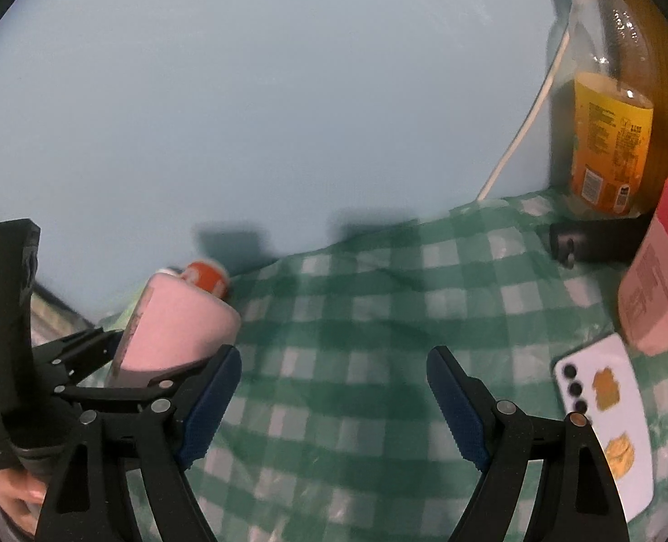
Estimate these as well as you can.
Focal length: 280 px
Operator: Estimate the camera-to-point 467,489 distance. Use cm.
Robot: 12.8
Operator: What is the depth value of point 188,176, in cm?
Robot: 26.0
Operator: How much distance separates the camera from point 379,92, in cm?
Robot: 19.8
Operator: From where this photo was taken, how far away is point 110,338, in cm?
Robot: 14.6
